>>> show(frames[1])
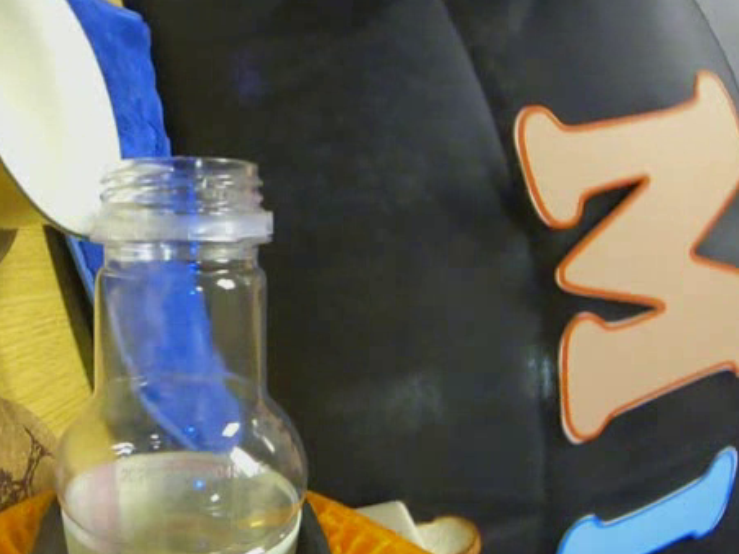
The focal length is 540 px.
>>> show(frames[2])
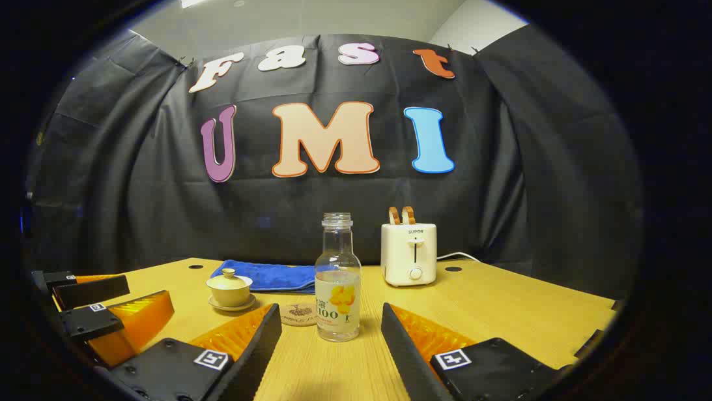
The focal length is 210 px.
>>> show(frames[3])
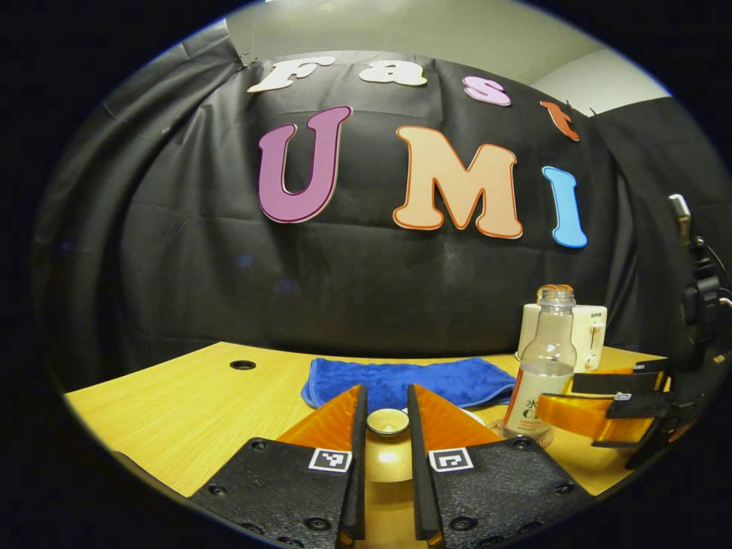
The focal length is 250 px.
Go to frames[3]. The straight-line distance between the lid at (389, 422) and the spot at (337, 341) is 443 mm.
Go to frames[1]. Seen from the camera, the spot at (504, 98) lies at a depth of 499 mm.
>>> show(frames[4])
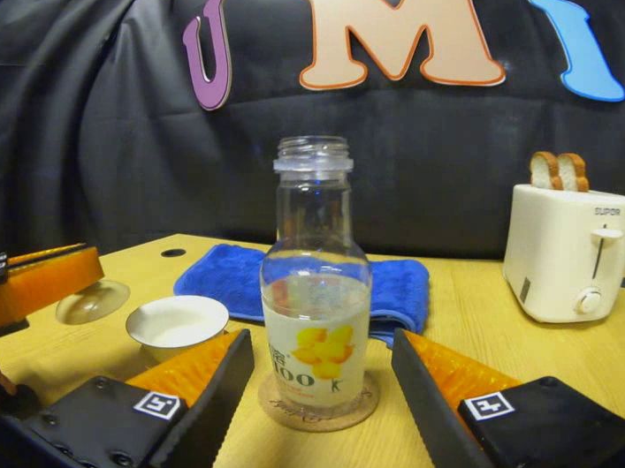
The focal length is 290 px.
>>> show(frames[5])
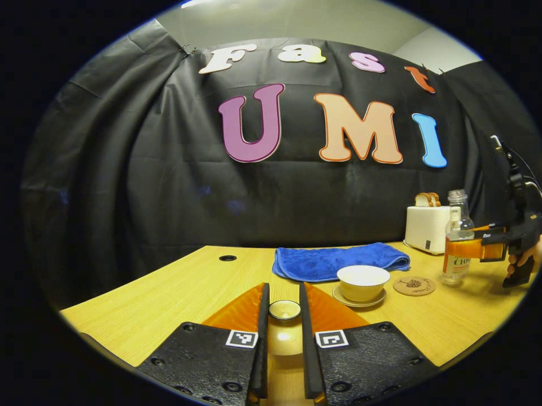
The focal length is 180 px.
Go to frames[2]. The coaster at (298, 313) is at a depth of 301 mm.
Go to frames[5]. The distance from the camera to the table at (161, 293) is 245 mm.
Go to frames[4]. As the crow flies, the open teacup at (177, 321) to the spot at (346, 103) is 469 mm.
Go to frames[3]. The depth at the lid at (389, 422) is 119 mm.
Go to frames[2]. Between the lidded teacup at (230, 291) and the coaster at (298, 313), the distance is 127 mm.
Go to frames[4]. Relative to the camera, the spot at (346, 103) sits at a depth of 460 mm.
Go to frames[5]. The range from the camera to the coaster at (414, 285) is 228 mm.
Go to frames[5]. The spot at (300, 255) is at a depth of 440 mm.
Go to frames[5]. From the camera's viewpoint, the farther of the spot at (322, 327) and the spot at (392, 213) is the spot at (392, 213).
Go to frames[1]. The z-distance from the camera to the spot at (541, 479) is 518 mm.
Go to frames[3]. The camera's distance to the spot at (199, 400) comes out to 232 mm.
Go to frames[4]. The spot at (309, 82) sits 467 mm from the camera.
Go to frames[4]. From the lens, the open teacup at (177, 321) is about 211 mm away.
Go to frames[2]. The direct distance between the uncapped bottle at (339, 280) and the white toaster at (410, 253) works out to 271 mm.
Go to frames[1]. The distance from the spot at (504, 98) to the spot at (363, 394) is 364 mm.
